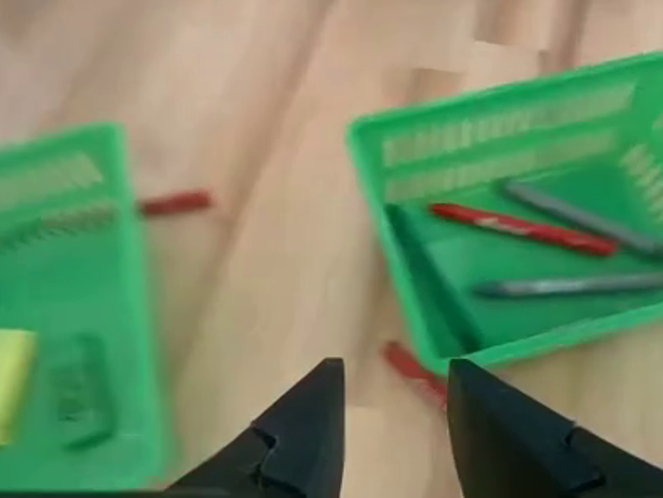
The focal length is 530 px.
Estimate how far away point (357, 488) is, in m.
0.210
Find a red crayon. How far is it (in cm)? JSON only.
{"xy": [491, 220], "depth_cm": 25.3}
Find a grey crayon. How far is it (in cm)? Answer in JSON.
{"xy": [521, 192], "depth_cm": 26.0}
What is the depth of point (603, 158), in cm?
26.8
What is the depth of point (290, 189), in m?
0.278
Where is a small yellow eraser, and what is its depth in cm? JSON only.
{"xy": [4, 353], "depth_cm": 23.2}
